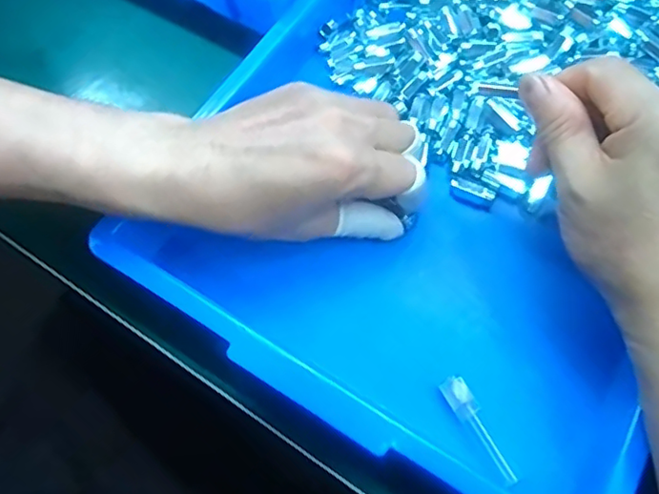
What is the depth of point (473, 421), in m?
0.297
